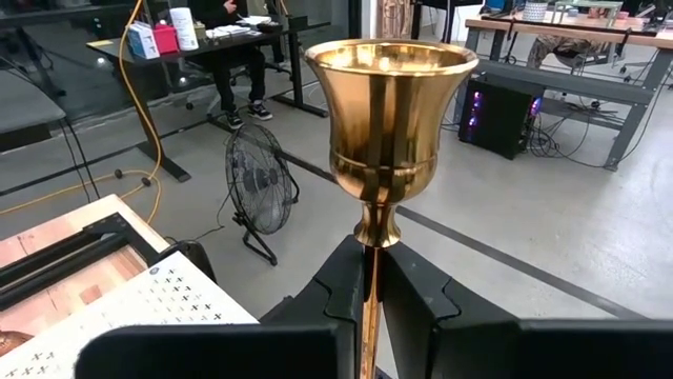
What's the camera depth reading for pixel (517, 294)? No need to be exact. roughly 1.5 metres
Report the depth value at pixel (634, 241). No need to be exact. roughly 1.7 metres
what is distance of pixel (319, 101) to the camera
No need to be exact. roughly 3.4 metres
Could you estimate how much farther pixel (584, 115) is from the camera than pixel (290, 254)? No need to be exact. roughly 0.7 metres
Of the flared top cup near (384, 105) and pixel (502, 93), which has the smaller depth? the flared top cup near (384, 105)
